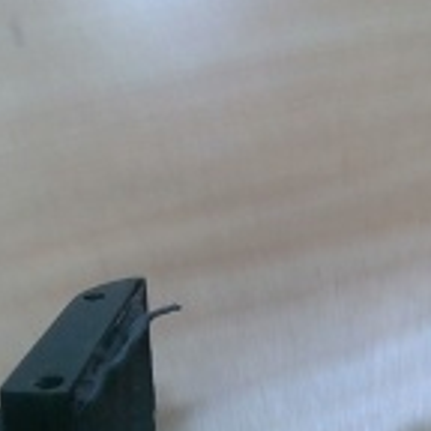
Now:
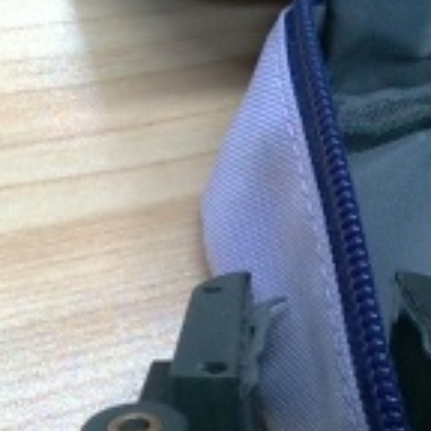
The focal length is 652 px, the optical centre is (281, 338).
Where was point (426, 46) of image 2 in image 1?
out of view
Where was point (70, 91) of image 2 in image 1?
out of view
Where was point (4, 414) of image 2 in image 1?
out of view
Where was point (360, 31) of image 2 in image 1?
out of view
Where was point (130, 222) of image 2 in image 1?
out of view
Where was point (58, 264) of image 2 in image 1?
out of view
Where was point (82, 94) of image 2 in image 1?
out of view
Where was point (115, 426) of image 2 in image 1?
on the gripper
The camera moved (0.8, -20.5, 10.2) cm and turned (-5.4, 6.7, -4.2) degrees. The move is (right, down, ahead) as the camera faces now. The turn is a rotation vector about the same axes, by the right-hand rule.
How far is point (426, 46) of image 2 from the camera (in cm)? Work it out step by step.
In image 1: out of view, so can't triangulate
Estimated depth ≈ 13.0 cm
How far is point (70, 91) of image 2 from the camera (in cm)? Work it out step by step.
In image 1: out of view, so can't triangulate
Estimated depth ≈ 13.1 cm
